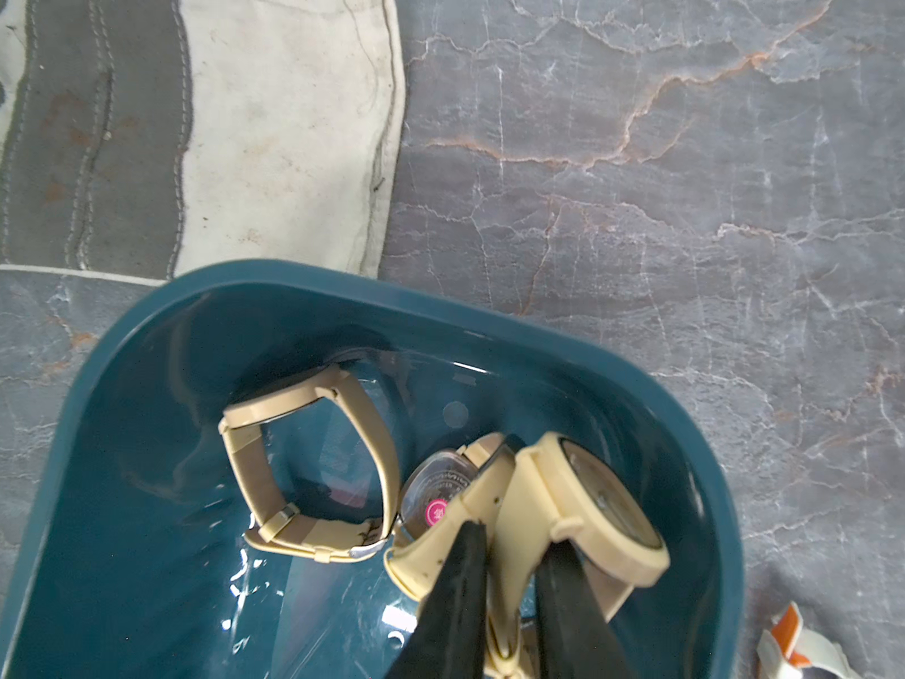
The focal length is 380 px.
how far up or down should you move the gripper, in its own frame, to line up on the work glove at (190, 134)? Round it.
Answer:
3 inches up.
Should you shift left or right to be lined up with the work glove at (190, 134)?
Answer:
Left.
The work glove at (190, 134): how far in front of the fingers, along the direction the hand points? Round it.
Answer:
4 inches.
